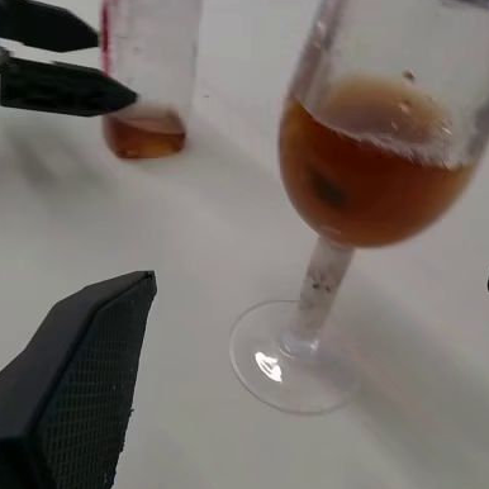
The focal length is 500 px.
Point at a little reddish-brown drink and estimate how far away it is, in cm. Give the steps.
Position in the image: (369, 169)
Edges: (288, 191), (450, 131)
Span in pixels = √((450 − 288)² + (191 − 131)²) = 173 px
Physical span ≈ 5.8 cm
Depth = focal length × physical span / span in pixels = 500 × 5.8 / 173 = 16.8 cm
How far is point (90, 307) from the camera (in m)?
0.076
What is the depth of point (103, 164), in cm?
33.4
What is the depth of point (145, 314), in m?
0.096
